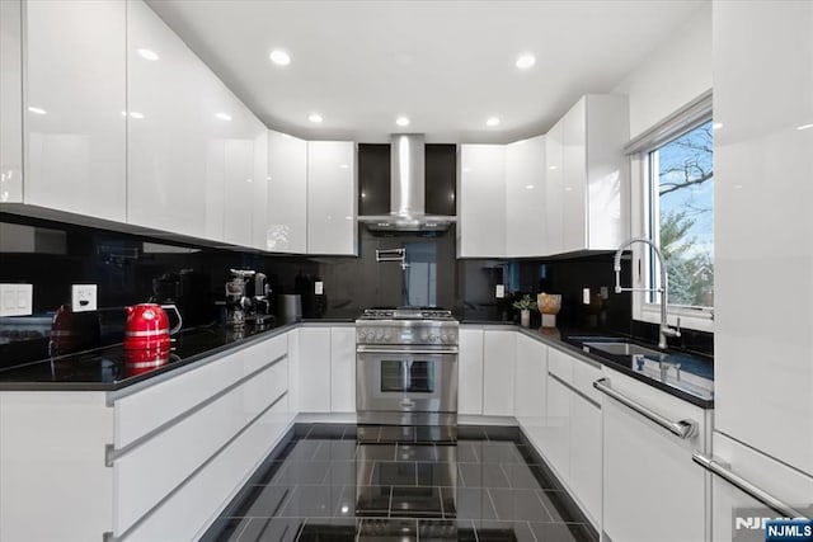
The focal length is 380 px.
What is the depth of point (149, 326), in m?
1.67
